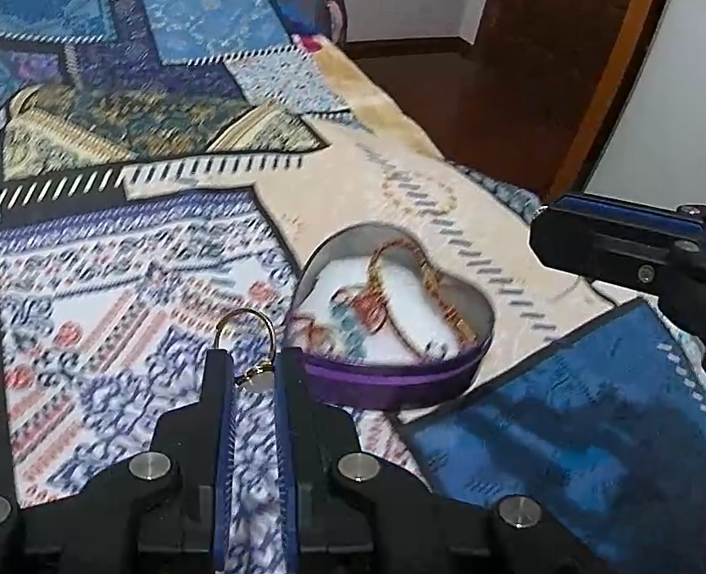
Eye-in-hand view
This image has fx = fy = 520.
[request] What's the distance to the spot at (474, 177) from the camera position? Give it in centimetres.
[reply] 40 cm.
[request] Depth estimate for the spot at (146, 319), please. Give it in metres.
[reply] 0.25 m.
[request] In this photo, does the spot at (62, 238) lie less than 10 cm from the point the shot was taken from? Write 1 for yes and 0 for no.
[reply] 0
